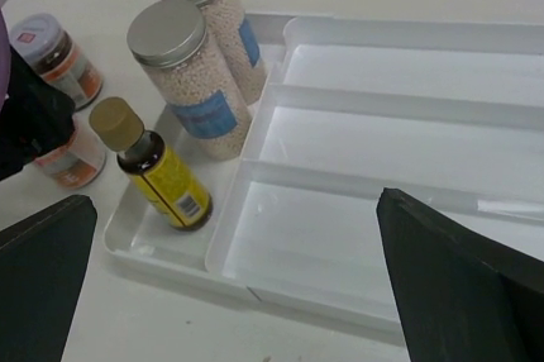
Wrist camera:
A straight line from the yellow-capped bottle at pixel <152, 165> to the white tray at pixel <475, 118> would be 264 millimetres long.
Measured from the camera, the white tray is 411 millimetres away.
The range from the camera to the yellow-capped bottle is 354 millimetres.
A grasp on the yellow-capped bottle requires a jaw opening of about 35 millimetres.
